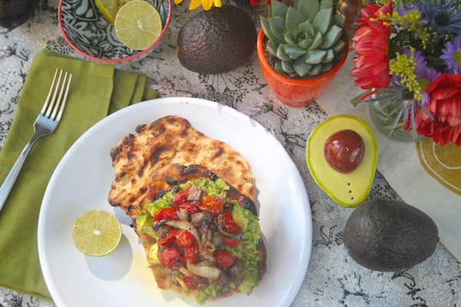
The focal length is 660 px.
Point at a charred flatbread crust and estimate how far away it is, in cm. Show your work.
Position in the image: (168, 152)
Edges: (113, 163), (242, 156)
Apparent size = sqrt((242 - 113)^2 + (163 - 156)^2) = 129 px
True size: about 14.0 cm
Depth = focal length * true size / apparent size = 660 * 14.0 / 129 = 71.6 cm
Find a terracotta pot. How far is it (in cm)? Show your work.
Position in the image: (296, 86)
Edges: (262, 70), (326, 87)
Apparent size = sqrt((326 - 262)^2 + (87 - 70)^2) = 66 px
True size: about 6.7 cm
Depth = focal length * true size / apparent size = 660 * 6.7 / 66 = 67.0 cm
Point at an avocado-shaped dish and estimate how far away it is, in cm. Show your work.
Position in the image: (343, 158)
Edges: (336, 115), (349, 206)
Apparent size = sqrt((349 - 336)^2 + (206 - 115)^2) = 92 px
True size: about 9.2 cm
Depth = focal length * true size / apparent size = 660 * 9.2 / 92 = 66.0 cm
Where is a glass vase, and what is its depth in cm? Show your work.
Position in the image: (390, 118)
Edges: (371, 96), (409, 141)
Apparent size = sqrt((409 - 371)^2 + (141 - 96)^2) = 59 px
True size: about 6.0 cm
Depth = focal length * true size / apparent size = 660 * 6.0 / 59 = 67.1 cm
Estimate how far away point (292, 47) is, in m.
0.613
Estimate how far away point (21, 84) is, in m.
0.762
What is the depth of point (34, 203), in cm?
71.6
